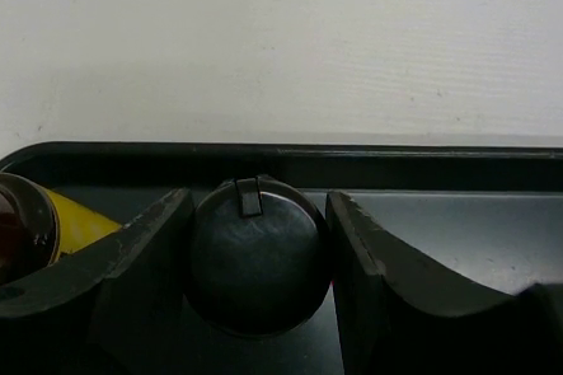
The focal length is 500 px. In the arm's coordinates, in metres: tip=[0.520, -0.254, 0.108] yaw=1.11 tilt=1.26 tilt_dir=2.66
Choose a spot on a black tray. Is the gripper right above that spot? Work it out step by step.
Black tray: at (516, 218)
Where the gripper would land: (258, 203)
Error right in the image ≈ 0.125 m
Error up in the image ≈ 0.016 m (as if seen from straight overhead; perspective puts the point's pixel below the landing spot)
Image right, in the arm's axes = (cos(yaw), sin(yaw)) = (cos(1.11), sin(1.11)) = (0.445, 0.896)
Image up, in the arm's axes = (-sin(yaw), cos(yaw)) = (-0.896, 0.445)
Move = error right · image right + error up · image up = 0.125 · (0.445, 0.896) + 0.016 · (-0.896, 0.445) = (0.041, 0.119) m
Target = tip + move = (0.520, -0.254) + (0.041, 0.119) = (0.561, -0.135) m
Length of the move = √(0.041² + 0.119²) = 0.126 m
Lined up (within 0.02 m)? 0.126 ≥ 0.02, so no
